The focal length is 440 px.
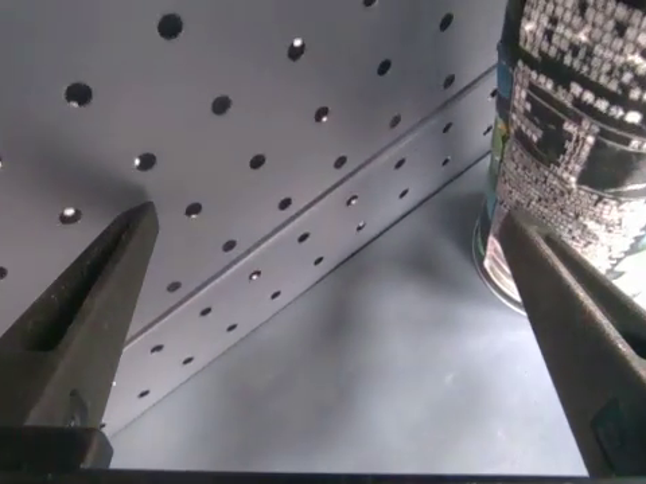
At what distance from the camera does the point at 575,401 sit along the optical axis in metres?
0.096

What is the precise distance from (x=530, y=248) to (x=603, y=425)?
0.044m

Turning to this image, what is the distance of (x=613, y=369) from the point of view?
8.5cm

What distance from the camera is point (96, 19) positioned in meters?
0.090

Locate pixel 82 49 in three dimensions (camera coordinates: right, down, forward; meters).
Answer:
(-0.050, -0.040, 0.089)

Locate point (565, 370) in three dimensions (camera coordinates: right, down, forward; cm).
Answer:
(5.3, 2.8, 9.9)

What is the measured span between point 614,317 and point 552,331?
0.015 meters

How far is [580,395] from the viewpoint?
0.309ft

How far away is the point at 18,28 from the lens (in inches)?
3.26

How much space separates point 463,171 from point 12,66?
0.196m

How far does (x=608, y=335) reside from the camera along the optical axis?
3.44 inches

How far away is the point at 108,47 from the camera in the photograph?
0.298ft

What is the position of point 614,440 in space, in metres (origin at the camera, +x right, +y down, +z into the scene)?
(0.054, 0.037, 0.084)

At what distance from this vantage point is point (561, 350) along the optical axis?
101mm

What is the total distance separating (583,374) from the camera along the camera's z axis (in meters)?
0.093
